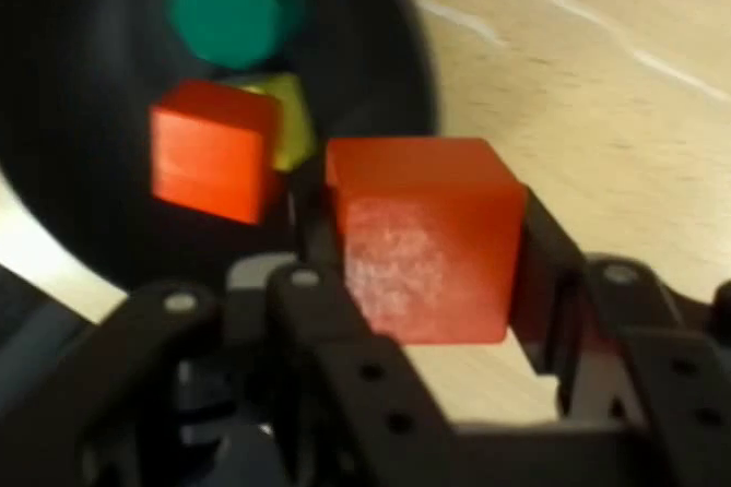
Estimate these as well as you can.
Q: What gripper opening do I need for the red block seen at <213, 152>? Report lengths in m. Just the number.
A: 0.042
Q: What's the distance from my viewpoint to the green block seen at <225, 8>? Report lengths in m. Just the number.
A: 0.266
